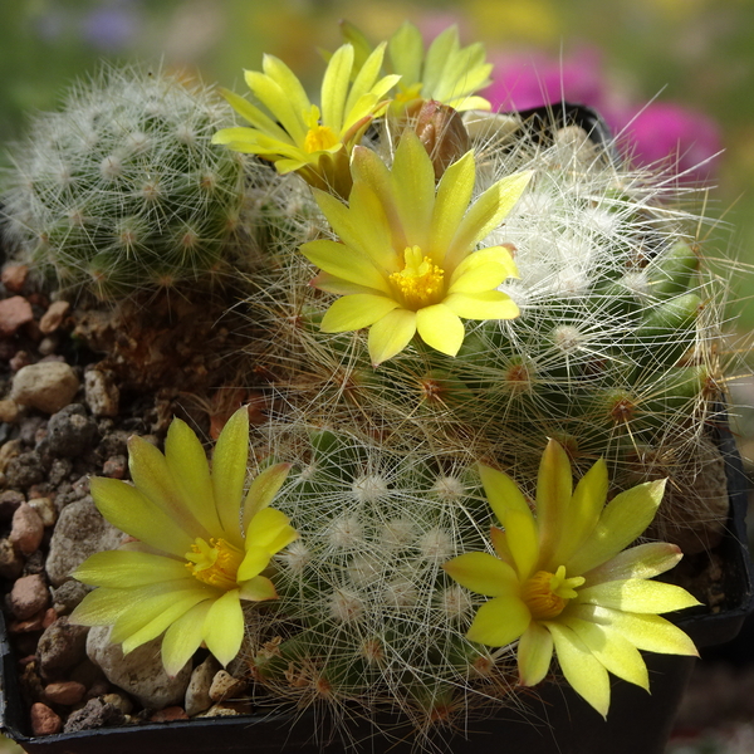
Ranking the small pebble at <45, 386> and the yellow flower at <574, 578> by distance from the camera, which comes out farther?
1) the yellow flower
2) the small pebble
2

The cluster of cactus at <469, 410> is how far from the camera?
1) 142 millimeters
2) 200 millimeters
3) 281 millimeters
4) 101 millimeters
1

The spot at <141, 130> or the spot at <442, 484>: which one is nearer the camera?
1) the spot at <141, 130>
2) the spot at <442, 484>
2

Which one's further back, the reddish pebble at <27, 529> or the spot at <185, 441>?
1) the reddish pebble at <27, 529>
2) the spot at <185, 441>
1

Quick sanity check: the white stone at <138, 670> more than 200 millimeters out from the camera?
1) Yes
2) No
2

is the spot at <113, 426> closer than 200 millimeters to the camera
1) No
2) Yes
2

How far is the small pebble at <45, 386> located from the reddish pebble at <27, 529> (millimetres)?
20 millimeters

